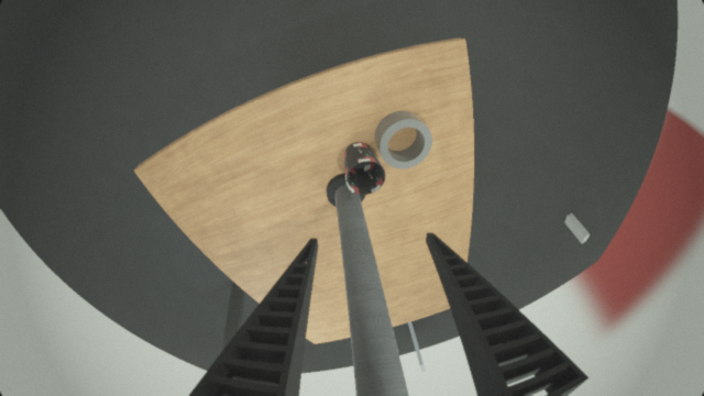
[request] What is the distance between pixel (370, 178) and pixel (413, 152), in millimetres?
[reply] About 107 millimeters
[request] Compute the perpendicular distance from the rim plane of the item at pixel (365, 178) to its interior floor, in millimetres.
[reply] About 84 millimeters
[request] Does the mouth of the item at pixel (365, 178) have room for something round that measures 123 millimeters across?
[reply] Nope
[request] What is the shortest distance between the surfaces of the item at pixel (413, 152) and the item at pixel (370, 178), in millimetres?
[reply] About 9 millimeters
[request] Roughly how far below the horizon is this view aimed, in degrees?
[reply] About 51 deg
